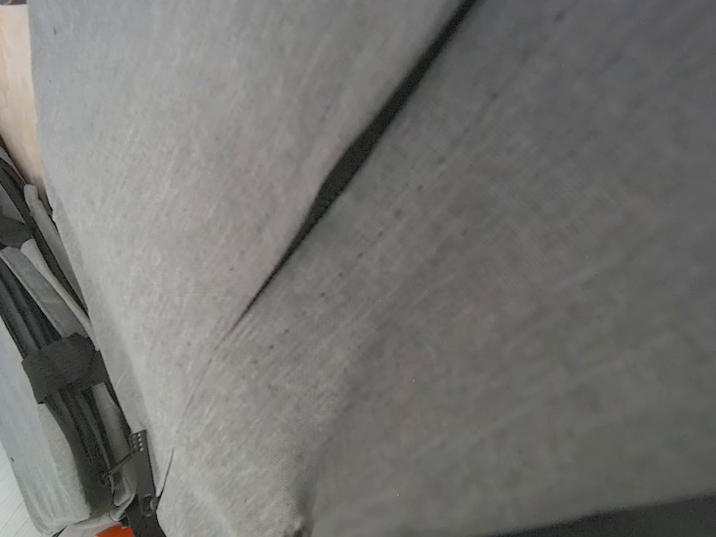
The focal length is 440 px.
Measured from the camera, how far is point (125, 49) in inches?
4.44

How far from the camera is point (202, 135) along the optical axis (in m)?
0.10

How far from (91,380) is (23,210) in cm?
14.6

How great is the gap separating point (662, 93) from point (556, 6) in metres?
0.02

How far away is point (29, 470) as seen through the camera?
452mm

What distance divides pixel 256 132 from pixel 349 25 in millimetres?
29

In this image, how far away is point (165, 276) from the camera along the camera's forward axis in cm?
12.2

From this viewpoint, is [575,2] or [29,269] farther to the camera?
[29,269]

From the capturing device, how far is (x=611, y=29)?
58mm

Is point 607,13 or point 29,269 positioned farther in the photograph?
point 29,269

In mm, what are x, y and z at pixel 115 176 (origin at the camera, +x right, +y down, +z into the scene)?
(-76, -27, 133)

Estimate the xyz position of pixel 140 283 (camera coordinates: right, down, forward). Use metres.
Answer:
(-0.070, 0.005, 0.135)

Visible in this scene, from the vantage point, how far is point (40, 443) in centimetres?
38.1

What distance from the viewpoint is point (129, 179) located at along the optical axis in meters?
0.13

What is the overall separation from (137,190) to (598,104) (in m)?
0.12

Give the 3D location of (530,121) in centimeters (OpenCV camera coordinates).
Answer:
(2.4, -1.9, 6.3)

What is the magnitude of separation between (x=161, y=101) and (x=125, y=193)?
0.04 m

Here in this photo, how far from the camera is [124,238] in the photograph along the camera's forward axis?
0.449 ft

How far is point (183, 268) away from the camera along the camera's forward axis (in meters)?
0.12
